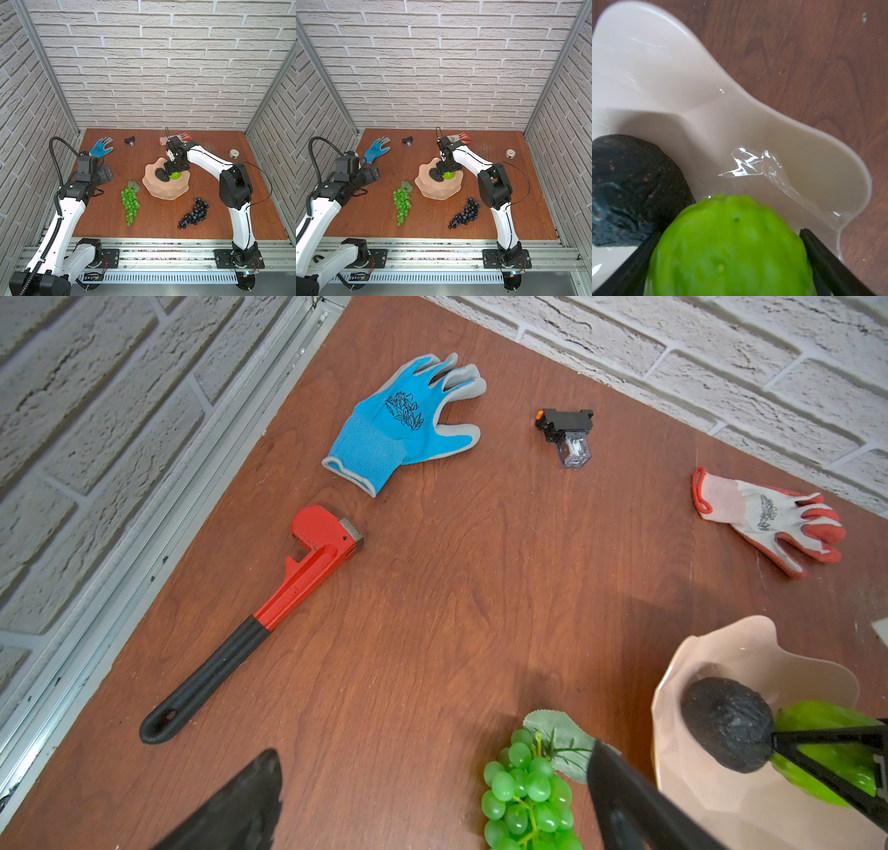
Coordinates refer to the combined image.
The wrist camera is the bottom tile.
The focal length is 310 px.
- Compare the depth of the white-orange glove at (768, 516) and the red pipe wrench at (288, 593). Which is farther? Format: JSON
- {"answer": "white-orange glove"}
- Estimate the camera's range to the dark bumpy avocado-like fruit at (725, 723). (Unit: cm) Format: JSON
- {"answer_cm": 27.2}
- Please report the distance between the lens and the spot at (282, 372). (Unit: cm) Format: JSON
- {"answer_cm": 39.1}
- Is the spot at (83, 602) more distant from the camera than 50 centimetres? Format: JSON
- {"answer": false}
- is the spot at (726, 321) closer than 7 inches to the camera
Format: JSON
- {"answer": false}
